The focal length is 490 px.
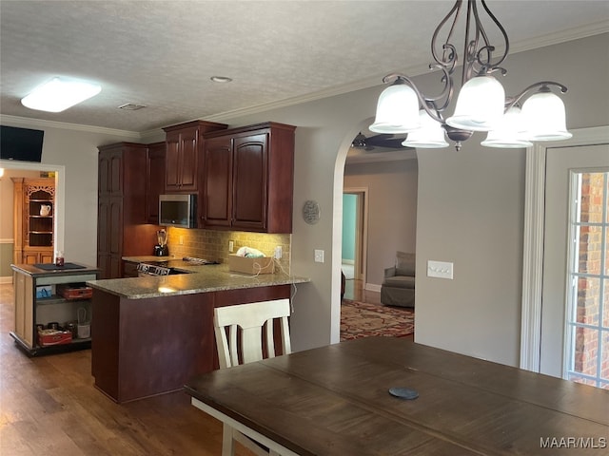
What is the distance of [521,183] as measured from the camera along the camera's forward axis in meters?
3.13

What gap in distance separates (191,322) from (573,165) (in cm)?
299

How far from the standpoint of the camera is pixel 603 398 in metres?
1.81

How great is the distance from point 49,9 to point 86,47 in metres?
0.62

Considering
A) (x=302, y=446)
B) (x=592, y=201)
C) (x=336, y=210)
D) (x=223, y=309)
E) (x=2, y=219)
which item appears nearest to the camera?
(x=302, y=446)

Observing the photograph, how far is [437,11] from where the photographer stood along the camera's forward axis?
263cm

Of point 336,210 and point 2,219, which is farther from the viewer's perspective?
point 2,219

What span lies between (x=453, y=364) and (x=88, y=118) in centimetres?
547

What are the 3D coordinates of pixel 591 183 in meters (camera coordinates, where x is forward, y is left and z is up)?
(2.89, -1.71, 0.26)

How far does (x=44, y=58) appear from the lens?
3604mm

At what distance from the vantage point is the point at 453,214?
349 cm

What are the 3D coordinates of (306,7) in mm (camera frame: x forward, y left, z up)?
(2578, -13, 1176)

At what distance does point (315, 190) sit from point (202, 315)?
60.0 inches

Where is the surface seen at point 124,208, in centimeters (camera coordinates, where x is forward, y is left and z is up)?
(638, 237, 26)

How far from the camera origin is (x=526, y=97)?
10.0ft

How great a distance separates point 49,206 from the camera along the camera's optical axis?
9.30 meters

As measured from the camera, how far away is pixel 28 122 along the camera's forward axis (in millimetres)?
6121

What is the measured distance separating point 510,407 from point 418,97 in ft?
3.72

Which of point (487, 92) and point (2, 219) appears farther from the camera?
point (2, 219)

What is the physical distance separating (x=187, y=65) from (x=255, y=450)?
2773 mm

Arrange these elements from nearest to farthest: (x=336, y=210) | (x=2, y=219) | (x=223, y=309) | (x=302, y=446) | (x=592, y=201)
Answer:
(x=302, y=446) → (x=223, y=309) → (x=592, y=201) → (x=336, y=210) → (x=2, y=219)

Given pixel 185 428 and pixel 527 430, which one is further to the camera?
pixel 185 428

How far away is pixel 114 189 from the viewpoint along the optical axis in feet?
21.4
